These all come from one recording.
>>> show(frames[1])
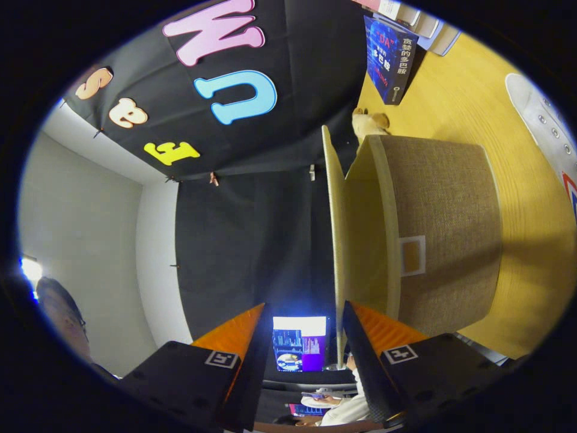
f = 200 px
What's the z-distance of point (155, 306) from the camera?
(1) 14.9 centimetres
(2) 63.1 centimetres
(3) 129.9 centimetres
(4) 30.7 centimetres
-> 3
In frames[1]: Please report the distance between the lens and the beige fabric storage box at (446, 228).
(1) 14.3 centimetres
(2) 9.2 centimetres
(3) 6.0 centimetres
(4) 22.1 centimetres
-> 1
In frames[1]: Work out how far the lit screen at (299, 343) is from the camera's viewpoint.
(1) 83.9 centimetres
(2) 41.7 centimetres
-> 1
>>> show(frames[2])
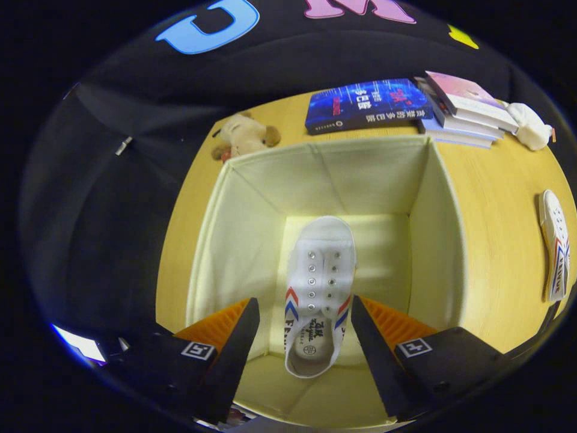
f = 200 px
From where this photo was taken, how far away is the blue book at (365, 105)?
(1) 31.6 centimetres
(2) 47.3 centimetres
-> 1
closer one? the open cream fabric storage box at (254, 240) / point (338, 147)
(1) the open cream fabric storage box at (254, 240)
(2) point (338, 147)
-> 2
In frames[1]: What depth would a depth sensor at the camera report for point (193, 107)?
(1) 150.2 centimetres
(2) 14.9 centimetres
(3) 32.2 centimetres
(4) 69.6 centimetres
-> 4
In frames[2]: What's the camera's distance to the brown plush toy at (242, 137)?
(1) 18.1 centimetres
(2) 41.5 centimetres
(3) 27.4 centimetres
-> 2
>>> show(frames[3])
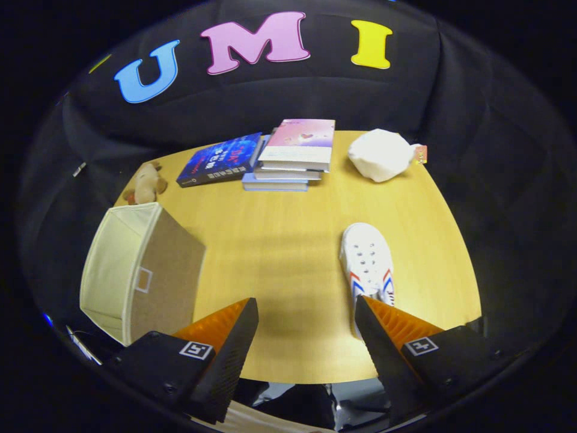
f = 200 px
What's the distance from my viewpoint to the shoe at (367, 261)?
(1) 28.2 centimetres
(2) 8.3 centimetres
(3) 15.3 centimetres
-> 1
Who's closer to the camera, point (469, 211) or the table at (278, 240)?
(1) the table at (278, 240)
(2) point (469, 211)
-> 1
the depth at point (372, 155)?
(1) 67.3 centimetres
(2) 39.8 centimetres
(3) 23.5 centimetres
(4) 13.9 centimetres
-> 2
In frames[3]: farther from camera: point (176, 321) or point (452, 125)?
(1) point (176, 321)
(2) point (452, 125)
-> 2
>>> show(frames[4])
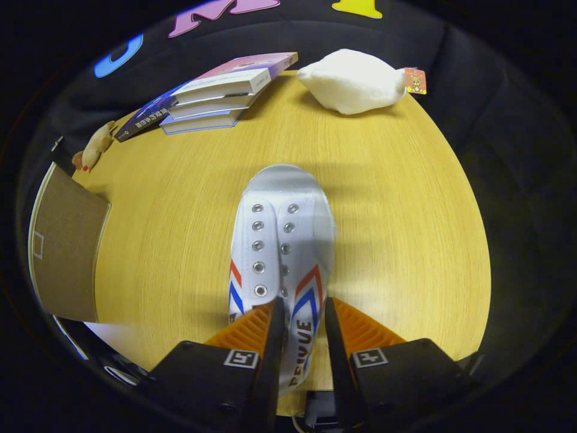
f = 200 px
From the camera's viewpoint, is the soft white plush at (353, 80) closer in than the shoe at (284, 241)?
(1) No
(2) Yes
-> 1
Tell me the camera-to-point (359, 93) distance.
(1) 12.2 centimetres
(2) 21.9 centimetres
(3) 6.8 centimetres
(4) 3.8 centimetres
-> 2
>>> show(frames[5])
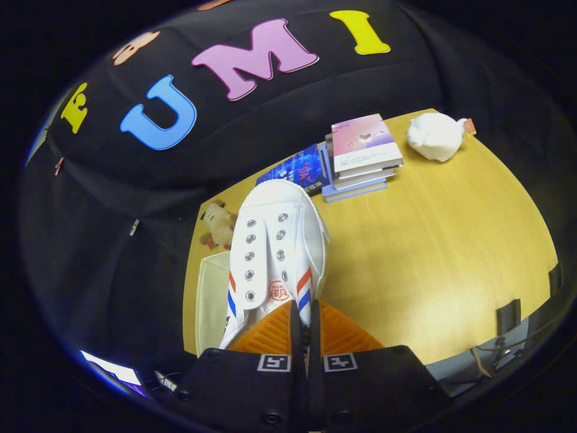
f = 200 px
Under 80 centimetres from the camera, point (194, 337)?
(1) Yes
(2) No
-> 1
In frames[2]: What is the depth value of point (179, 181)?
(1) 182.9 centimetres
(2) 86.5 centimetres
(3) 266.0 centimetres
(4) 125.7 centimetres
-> 2
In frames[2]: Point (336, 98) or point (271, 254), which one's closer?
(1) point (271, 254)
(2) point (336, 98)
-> 1
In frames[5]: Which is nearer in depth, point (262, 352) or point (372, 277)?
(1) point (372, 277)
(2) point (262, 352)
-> 2
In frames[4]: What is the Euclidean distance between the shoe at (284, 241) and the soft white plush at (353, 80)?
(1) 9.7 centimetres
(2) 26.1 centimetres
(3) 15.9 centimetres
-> 2
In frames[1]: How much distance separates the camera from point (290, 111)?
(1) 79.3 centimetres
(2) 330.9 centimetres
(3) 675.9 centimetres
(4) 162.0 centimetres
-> 1
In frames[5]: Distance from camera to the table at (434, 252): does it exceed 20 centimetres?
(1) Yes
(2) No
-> 1
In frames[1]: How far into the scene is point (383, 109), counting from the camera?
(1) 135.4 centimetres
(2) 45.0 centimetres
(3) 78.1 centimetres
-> 2
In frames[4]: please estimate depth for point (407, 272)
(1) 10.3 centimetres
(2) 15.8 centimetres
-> 2
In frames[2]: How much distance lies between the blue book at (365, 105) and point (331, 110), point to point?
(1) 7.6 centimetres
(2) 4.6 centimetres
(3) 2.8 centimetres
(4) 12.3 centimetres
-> 1
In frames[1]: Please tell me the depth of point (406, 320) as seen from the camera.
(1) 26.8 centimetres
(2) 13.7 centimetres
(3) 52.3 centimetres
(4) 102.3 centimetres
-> 2
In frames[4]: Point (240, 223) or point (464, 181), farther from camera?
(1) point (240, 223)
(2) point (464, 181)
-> 2
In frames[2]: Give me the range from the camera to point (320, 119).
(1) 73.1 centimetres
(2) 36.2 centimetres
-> 2
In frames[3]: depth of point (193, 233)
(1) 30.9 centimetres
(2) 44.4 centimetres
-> 2
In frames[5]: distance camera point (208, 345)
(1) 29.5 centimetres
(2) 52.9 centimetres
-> 1
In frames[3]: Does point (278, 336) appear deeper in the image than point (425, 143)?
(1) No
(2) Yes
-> 1
